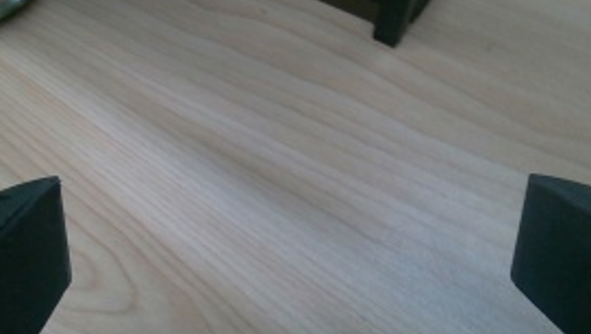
As seen in the photo, which lies farther from the camera: the surface at (322, 283) or the surface at (179, 50)? -> The surface at (179, 50)
I'd like the distance from the camera to the surface at (133, 185). -> 5.8 inches
Can you tell how far the surface at (200, 174) is from the camera? -> 5.9 inches
Depth to the surface at (74, 105), please. -> 6.4 inches
whats closer to the camera the surface at (159, 319) or the surface at (457, 35) -> The surface at (159, 319)
Tell me how far it is between the surface at (200, 174) and the surface at (159, 319). -> 1.8 inches
How far off is the surface at (74, 105) from the surface at (179, 50)? -> 1.7 inches
